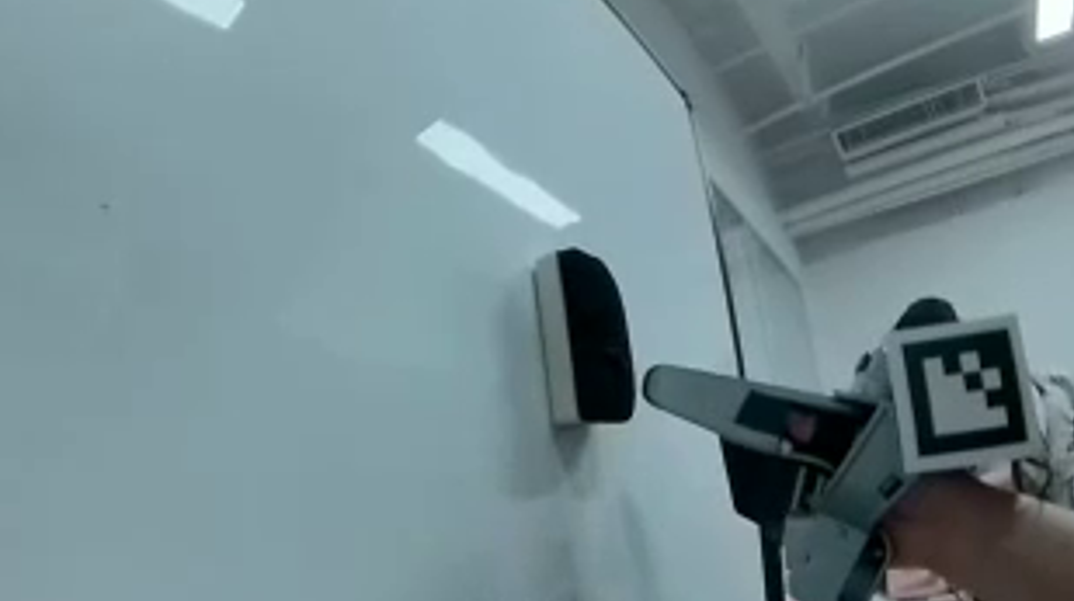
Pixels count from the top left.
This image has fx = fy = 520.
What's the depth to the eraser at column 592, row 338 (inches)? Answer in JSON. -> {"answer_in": 11.9}
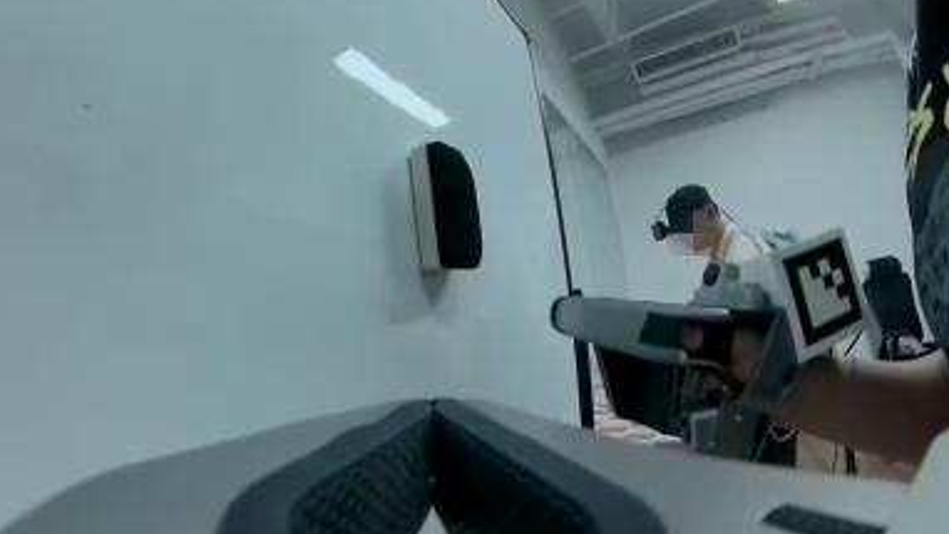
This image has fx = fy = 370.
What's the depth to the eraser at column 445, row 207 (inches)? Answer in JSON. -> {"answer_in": 11.7}
